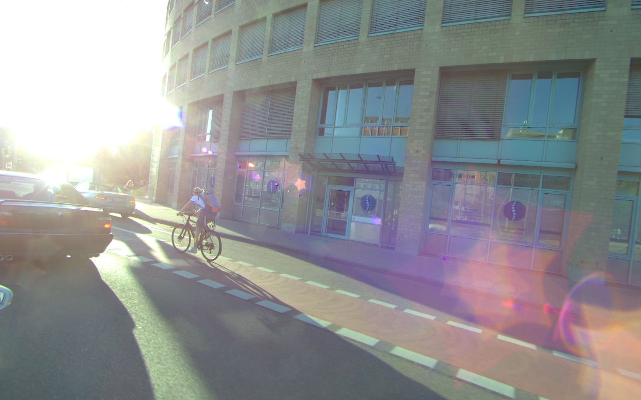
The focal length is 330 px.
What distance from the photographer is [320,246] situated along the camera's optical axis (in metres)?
11.9

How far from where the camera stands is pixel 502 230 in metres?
11.8

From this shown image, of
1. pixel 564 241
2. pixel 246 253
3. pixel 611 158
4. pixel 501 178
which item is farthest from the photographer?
pixel 501 178

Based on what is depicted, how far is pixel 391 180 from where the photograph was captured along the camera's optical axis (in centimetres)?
1340

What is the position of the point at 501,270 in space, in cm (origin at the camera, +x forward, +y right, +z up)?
(1087, 594, -195)

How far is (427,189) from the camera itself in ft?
40.4

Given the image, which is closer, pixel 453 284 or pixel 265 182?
pixel 453 284

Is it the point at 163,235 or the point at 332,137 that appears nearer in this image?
the point at 163,235

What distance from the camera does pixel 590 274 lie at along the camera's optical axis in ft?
33.4

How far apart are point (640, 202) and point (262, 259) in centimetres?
1185

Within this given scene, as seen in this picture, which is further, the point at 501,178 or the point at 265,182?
the point at 265,182

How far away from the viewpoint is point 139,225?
13.2 m

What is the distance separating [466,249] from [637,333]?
19.6 feet

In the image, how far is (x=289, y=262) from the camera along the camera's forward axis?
8.85 meters

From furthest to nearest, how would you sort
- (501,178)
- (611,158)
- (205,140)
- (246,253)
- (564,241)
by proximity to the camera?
1. (205,140)
2. (501,178)
3. (564,241)
4. (611,158)
5. (246,253)

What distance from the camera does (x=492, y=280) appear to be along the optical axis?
9.10 m

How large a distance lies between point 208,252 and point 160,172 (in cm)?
2135

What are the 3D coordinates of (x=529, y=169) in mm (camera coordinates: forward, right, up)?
(11503, 7235, 1326)

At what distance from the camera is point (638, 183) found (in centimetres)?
1071

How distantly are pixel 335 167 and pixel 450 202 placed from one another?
198 inches

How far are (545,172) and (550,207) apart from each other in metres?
1.16

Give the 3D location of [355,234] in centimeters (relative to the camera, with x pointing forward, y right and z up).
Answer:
(1423, 145, -108)

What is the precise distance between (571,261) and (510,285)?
352 centimetres
